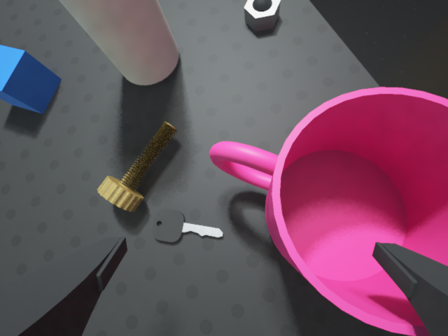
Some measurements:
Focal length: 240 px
**Question:** depth of the nut at (262, 17)
Report lengths in centimeters. Format: JSON
**Answer:** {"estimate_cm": 19.1}

**Question:** depth of the point at (370, 39)
Report lengths in centimeters. Format: JSON
**Answer:** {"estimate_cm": 107.0}

**Question:** depth of the bolt at (126, 187)
Report lengths in centimeters. Format: JSON
**Answer:** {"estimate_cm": 16.3}

